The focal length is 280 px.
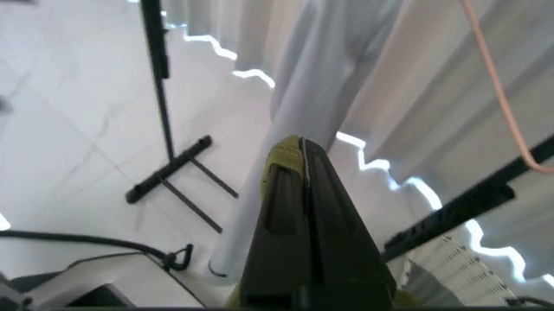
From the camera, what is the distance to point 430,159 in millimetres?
1141

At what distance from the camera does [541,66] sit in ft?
2.605

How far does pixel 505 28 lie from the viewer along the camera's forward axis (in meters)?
0.786

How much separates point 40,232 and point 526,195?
1.664 meters

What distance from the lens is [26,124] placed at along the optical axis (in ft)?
3.524

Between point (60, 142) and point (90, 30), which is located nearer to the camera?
point (60, 142)

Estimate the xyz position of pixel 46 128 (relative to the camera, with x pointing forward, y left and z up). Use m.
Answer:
(1.087, 0.902, 0.100)

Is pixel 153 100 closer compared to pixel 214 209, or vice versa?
pixel 214 209

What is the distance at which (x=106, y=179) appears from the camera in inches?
40.30

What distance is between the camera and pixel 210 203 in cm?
105.2

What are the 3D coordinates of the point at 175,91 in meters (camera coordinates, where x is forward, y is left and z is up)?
(1.340, 0.480, 0.301)

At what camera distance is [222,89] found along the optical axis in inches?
55.60

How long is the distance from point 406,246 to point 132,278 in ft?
1.980

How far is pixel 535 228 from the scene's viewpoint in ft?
3.448

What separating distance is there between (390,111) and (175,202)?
93.2 centimetres

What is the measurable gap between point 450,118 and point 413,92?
16.0cm

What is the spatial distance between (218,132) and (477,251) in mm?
1222

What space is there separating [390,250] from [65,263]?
92.6 centimetres

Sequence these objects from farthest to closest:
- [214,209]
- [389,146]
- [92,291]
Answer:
[389,146]
[214,209]
[92,291]

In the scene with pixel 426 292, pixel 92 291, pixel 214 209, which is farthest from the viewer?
pixel 214 209

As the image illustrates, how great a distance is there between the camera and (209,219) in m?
1.011

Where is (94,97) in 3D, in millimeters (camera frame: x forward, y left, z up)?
(1222, 796, 249)
